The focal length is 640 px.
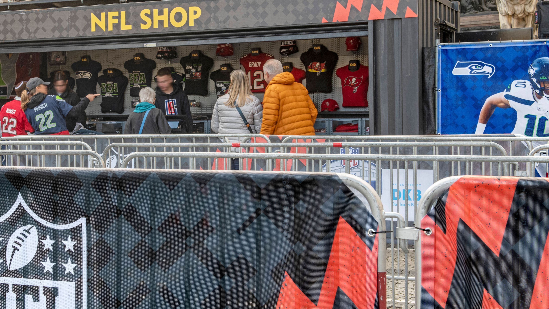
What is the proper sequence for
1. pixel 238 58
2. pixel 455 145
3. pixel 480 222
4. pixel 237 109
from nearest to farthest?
1. pixel 480 222
2. pixel 455 145
3. pixel 237 109
4. pixel 238 58

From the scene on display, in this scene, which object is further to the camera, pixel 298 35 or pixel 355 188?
pixel 298 35

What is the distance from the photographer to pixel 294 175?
3.16 metres

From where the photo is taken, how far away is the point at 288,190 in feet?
10.4

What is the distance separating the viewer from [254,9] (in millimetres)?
11407

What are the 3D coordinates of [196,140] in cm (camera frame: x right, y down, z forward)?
(-131, -23, 1067)

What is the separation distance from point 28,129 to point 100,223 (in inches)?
319

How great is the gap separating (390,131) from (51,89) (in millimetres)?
9332

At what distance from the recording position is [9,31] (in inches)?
503

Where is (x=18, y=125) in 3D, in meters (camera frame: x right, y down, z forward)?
(-4.43, -0.50, 10.81)

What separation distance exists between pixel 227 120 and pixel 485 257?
7.50 metres

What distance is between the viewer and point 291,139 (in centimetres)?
829

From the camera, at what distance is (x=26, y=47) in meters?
12.9

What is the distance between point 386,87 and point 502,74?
6.39 ft

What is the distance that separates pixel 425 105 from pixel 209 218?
8303mm

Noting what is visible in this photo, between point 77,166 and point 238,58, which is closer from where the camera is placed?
point 77,166

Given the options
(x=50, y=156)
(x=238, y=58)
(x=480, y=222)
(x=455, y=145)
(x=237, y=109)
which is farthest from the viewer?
(x=238, y=58)

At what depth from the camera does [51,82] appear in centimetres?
1640

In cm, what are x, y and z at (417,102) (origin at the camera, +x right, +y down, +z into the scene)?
(236, -86, 1066)

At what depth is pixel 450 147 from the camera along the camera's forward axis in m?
7.46

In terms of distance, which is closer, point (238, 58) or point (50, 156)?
point (50, 156)

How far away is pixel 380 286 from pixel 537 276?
27.2 inches

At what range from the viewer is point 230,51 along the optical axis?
49.2 feet
